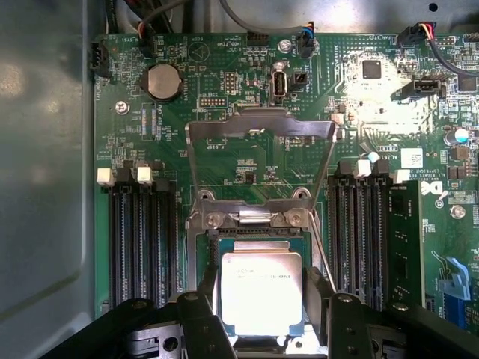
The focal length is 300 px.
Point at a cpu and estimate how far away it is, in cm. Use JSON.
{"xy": [261, 292], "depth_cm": 14.2}
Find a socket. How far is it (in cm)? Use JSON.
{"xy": [224, 235], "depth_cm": 16.1}
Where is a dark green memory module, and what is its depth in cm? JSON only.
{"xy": [404, 239], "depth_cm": 15.2}
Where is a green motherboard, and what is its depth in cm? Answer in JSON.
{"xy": [247, 161], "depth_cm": 17.1}
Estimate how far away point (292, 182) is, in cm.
17.1
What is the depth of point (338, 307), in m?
0.099
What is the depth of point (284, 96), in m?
0.158
